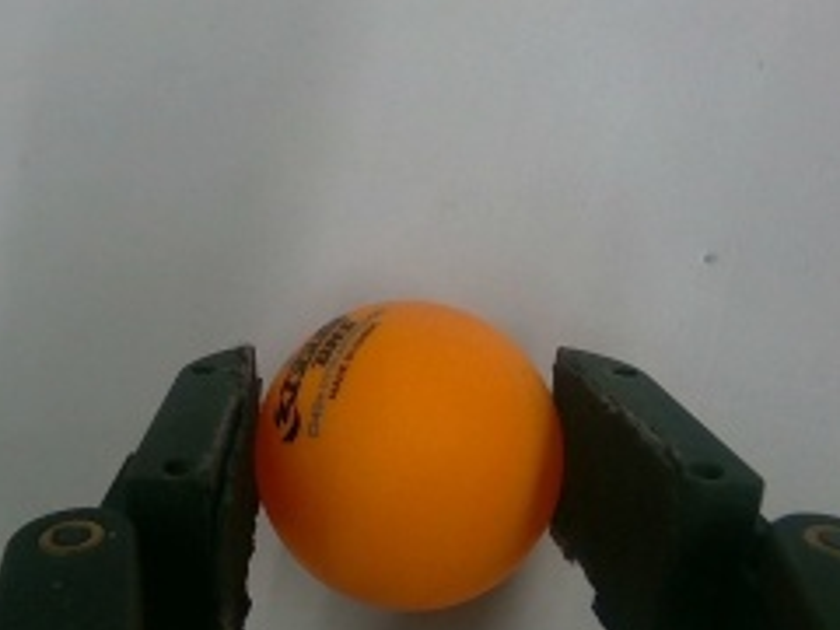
The ball at (407, 453) has a width of 0.033 meters.
The z-distance from the camera to the ball at (407, 453) is 0.075 meters.
